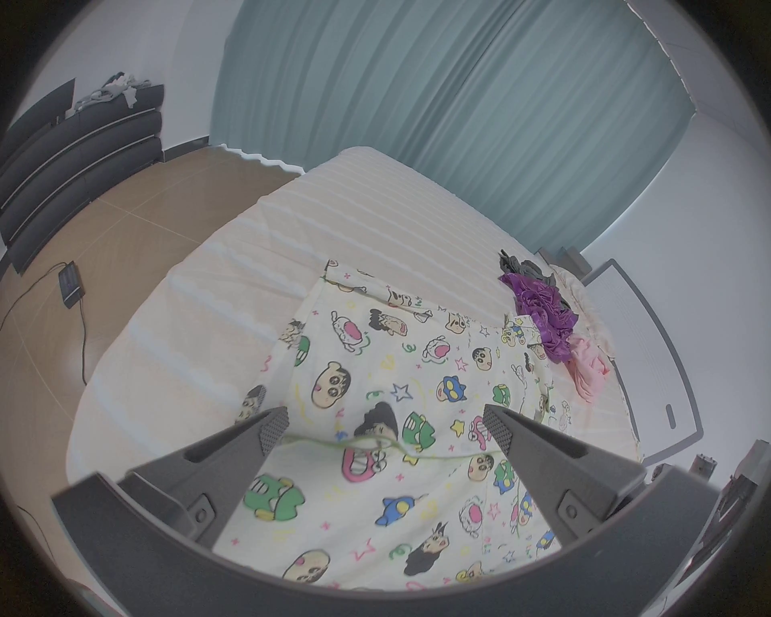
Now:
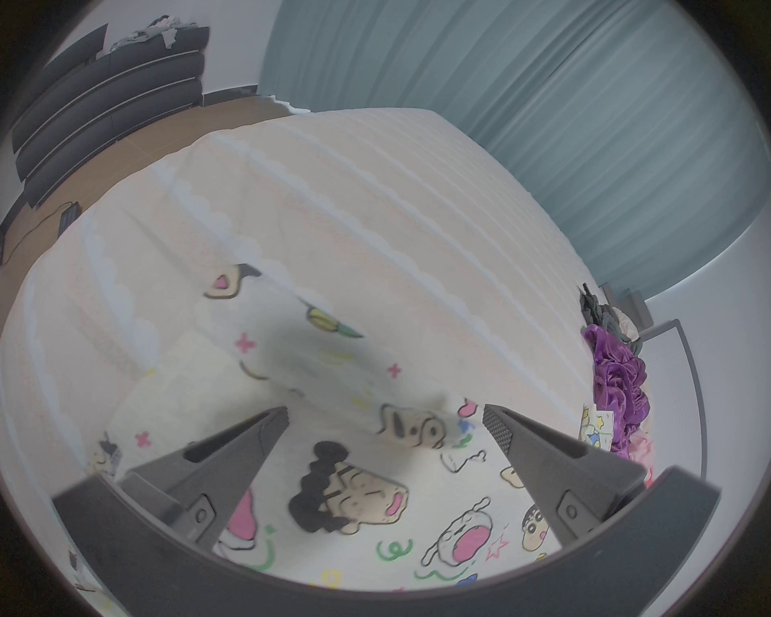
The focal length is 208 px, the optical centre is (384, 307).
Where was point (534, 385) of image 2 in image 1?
[457, 299]
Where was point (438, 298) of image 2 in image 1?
[397, 266]
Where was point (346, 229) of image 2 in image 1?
[354, 245]
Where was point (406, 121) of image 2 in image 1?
[354, 167]
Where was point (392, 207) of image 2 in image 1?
[367, 232]
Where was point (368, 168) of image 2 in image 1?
[349, 214]
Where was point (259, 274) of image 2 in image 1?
[332, 263]
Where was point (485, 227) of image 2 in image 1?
[416, 231]
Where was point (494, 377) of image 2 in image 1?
[431, 293]
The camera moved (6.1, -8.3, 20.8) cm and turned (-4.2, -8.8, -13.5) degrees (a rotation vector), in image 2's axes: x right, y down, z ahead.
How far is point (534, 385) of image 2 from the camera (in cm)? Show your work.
In image 1: (457, 299)
Lens distortion: too large to triangulate
Depth ≈ 17.7 cm
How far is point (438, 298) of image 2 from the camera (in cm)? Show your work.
In image 1: (397, 266)
Lens distortion: small
With the camera's turn undone = (397, 266) rotated by (4.2, 8.8, 13.5) degrees = (441, 257)
Parallax in y = 257 − 298 = -41 px
Pixels from centre = 257 − 307 = -50 px
Depth = (focal length × move down − pixels from centre × move ahead) ÷ parallax = (208 × (-8.3) − (-50) × 20.8) ÷ (-41) = (-1726.4 − (-1040)) ÷ (-41) = -686.4 ÷ (-41) = 16.7 cm
